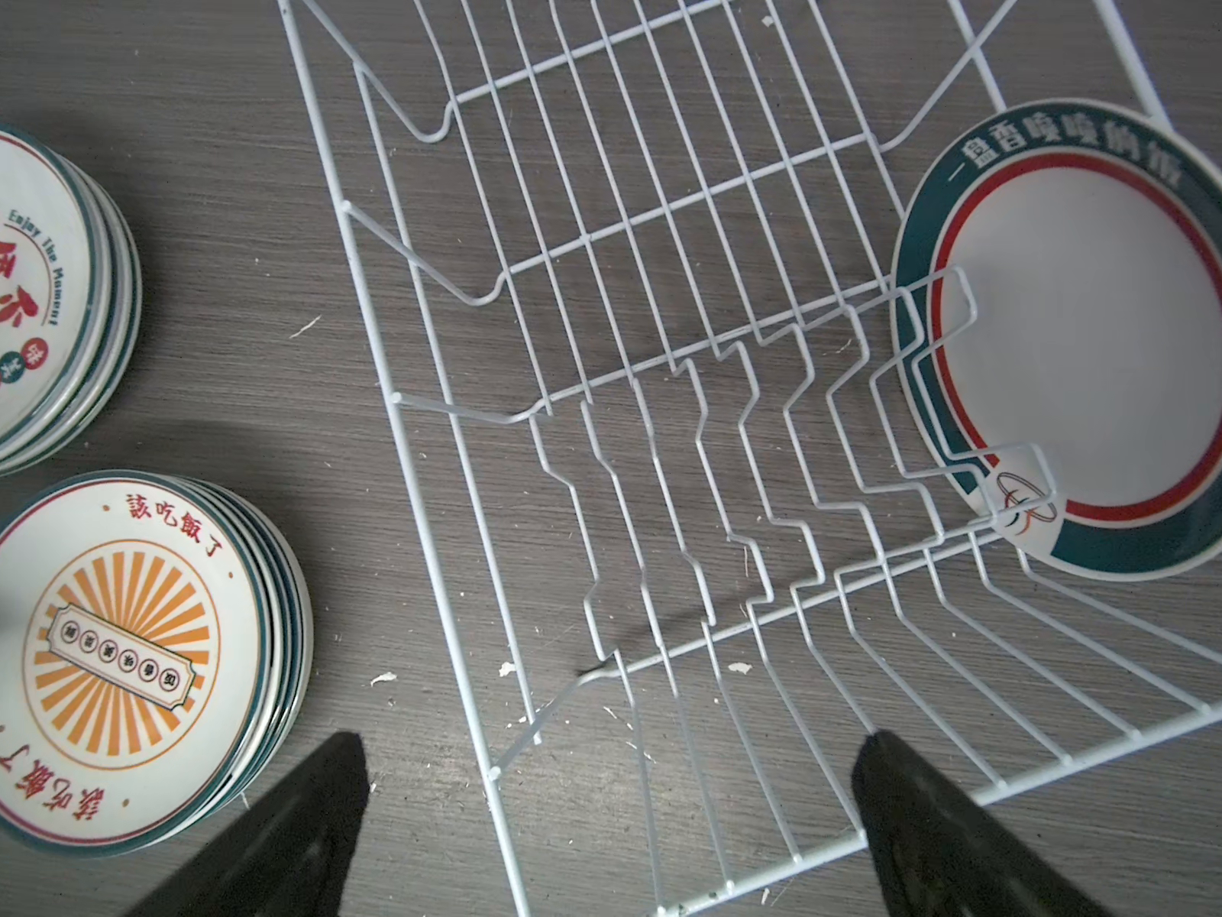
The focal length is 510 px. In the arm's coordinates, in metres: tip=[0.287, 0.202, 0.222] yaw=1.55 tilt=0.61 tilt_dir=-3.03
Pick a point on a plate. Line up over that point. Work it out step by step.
Plate: at (1144, 437)
Spot straight below the gripper: (657, 608)
Gap right in the picture: about 0.182 m
Gap up in the picture: about 0.074 m
Picture right, in the arm's axes = (cos(yaw), sin(yaw)) = (cos(1.55), sin(1.55)) = (0.021, 1.000)
Picture up, in the arm's axes = (-sin(yaw), cos(yaw)) = (-1.000, 0.021)
Move = gap right * picture right + gap up * picture up = 0.182 * (0.021, 1.000) + 0.074 * (-1.000, 0.021) = (-0.070, 0.184) m
Target = tip + move = (0.287, 0.202) + (-0.070, 0.184) = (0.217, 0.386) m
Distance to move = sqrt((-0.070)^2 + 0.184^2) = 0.197 m
Lined up already (within 0.02 m)? 0.197 >= 0.02, so no
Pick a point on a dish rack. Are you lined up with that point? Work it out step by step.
Dish rack: at (680, 163)
Spot straight below the gripper: (657, 608)
Gap right in the picture: about 0.016 m
Gap up in the picture: about 0.257 m
Picture right, in the arm's axes = (cos(yaw), sin(yaw)) = (cos(1.55), sin(1.55)) = (0.021, 1.000)
Picture up, in the arm's axes = (-sin(yaw), cos(yaw)) = (-1.000, 0.021)
Move = gap right * picture right + gap up * picture up = 0.016 * (0.021, 1.000) + 0.257 * (-1.000, 0.021) = (-0.257, 0.021) m
Target = tip + move = (0.287, 0.202) + (-0.257, 0.021) = (0.030, 0.223) m
Distance to move = sqrt((-0.257)^2 + 0.021^2) = 0.258 m
Lined up (within 0.02 m)? 0.258 >= 0.02, so no
